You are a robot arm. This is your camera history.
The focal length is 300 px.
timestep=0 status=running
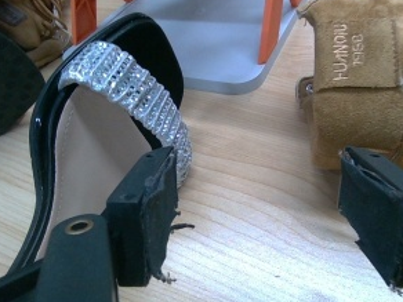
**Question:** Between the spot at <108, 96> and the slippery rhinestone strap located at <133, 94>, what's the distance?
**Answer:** ~0.5 inches

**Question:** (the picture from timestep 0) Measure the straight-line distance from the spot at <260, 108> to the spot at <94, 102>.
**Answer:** ~5.1 inches

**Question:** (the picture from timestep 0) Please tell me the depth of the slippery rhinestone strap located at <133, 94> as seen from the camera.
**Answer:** ~6.2 inches

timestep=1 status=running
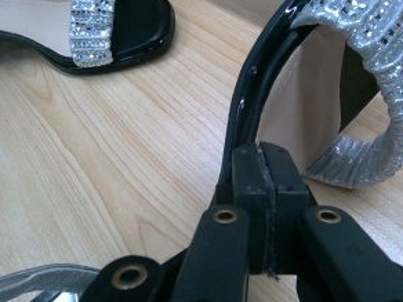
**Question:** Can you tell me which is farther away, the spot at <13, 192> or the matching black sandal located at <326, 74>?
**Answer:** The spot at <13, 192>

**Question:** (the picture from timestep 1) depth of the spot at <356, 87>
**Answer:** ~5.3 inches

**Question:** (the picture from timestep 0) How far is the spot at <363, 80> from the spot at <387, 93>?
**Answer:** ~0.5 inches

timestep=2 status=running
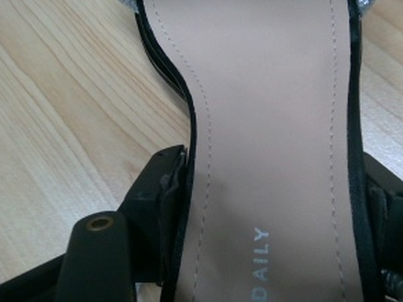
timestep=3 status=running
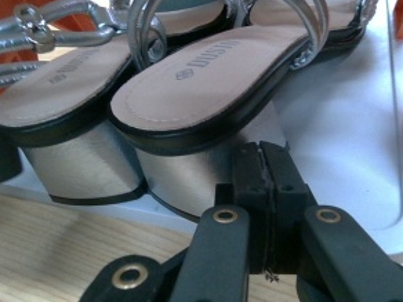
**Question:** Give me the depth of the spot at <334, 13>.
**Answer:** ~7.1 inches

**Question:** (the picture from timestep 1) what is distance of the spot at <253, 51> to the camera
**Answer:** ~4.0 inches

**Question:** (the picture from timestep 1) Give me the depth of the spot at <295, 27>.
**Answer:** ~3.9 inches

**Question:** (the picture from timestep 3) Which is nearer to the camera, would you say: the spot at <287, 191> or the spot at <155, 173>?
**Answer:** The spot at <287, 191>

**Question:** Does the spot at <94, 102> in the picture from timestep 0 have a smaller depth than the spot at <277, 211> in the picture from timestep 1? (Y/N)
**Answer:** N

